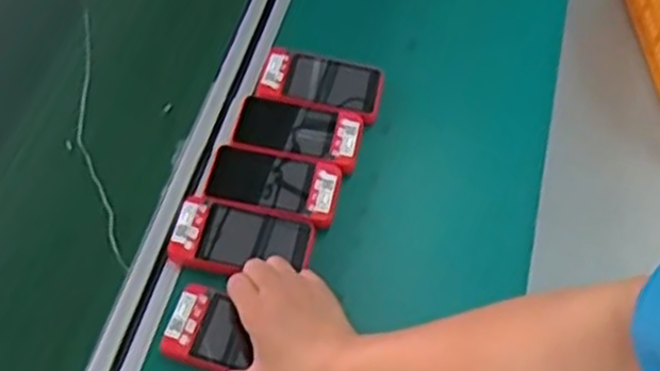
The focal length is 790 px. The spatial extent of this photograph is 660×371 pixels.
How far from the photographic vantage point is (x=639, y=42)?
1.873 m

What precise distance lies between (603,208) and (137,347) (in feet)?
5.282

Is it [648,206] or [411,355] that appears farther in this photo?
[648,206]

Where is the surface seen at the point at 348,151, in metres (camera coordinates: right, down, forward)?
(0.018, -0.032, 0.747)

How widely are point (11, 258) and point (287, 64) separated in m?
0.332

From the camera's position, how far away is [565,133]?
1914 millimetres

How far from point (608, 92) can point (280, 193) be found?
53.06 inches

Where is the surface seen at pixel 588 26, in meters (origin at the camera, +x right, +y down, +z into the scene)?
(0.629, -0.388, 1.918)

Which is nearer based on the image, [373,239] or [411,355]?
[411,355]

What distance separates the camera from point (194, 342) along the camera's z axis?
64.9cm

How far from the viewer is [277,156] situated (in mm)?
744

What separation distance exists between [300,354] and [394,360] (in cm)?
8.1

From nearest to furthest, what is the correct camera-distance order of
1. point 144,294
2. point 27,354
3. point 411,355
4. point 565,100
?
point 411,355 < point 144,294 < point 27,354 < point 565,100

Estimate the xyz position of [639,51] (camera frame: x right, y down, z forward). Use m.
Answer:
(0.735, -0.318, 1.873)

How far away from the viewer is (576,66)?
1879 millimetres

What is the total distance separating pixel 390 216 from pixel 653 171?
1377 millimetres

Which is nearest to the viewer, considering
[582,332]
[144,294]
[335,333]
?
[582,332]

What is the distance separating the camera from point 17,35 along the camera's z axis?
2.712 feet

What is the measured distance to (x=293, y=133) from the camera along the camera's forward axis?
759 millimetres

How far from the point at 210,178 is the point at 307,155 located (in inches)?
3.64

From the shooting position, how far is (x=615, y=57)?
1886 mm

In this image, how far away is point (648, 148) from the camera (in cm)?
186.0

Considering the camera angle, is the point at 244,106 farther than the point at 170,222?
Yes
